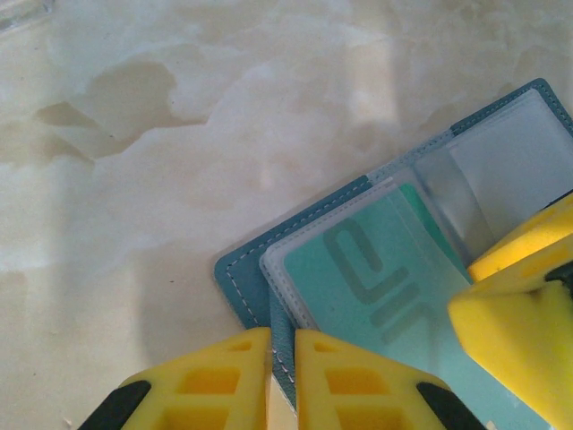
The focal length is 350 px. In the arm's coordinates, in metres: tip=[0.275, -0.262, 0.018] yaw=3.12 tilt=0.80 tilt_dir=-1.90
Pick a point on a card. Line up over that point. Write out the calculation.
Card: at (358, 279)
Spot straight below the gripper: (283, 346)
Offset right in the image ≈ 0.021 m
Offset up in the image ≈ 0.017 m
Image right, in the arm's axes = (cos(yaw), sin(yaw)) = (cos(3.12), sin(3.12)) = (-1.000, 0.022)
Image up, in the arm's axes = (-sin(yaw), cos(yaw)) = (-0.022, -1.000)
Move = offset right × image right + offset up × image up = 0.021 × (-1.000, 0.022) + 0.017 × (-0.022, -1.000) = (-0.021, -0.017) m
Goal = tip + move = (0.275, -0.262) + (-0.021, -0.017) = (0.254, -0.279) m
Distance to move = √((-0.021)² + (-0.017)²) = 0.027 m
Lined up before moving (within 0.02 m)? 0.027 ≥ 0.02, so no
